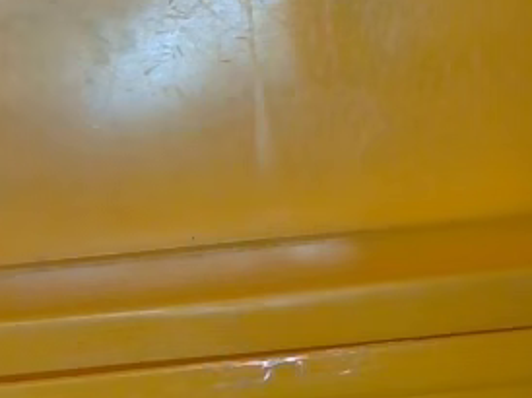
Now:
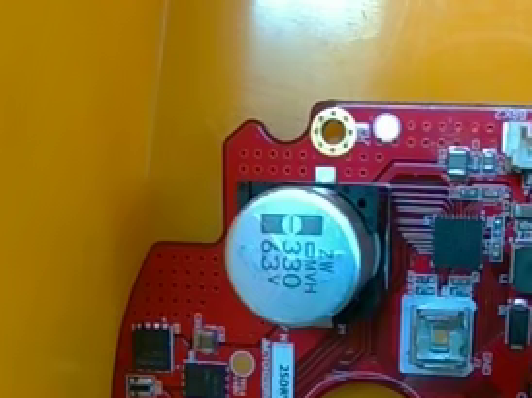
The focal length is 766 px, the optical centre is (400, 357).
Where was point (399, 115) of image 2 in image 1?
out of view
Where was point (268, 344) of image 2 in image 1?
out of view
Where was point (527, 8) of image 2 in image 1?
out of view
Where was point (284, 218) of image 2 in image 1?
out of view
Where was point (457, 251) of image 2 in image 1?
out of view
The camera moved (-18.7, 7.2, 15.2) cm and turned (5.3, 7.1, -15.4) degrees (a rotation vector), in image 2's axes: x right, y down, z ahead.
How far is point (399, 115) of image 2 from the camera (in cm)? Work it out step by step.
In image 1: out of view, so can't triangulate
Depth by eye: about 9.7 cm
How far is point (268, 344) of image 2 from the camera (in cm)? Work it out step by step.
In image 1: out of view, so can't triangulate
Depth by eye: about 10.5 cm
